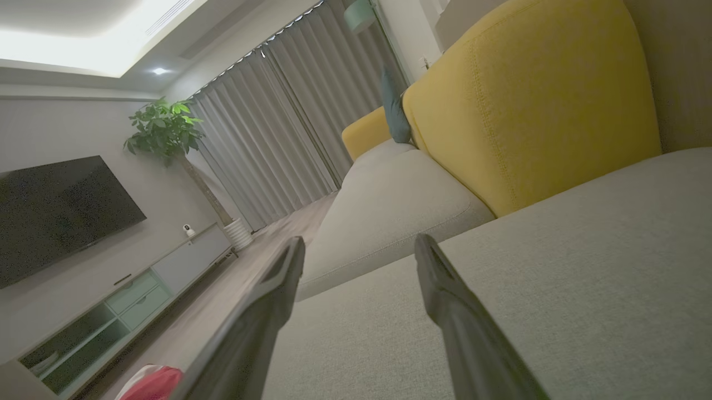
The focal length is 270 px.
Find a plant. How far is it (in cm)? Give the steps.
Position in the image: (167, 128)
Opposite edges: (131, 116), (197, 141)
Size in the image = sqrt((197 - 131)^2 + (141 - 116)^2) = 71 px
Physical size: about 75.4 cm
Distance = focal length * physical size / size in the image = 270 * 75.4 / 71 = 286.7 cm
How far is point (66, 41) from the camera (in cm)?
237.5
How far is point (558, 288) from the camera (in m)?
0.265
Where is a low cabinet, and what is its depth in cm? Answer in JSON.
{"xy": [112, 311], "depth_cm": 185.6}
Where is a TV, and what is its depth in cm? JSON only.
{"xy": [56, 211], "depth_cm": 199.0}
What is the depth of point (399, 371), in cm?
27.2
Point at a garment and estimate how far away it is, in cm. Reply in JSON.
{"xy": [156, 383], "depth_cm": 39.0}
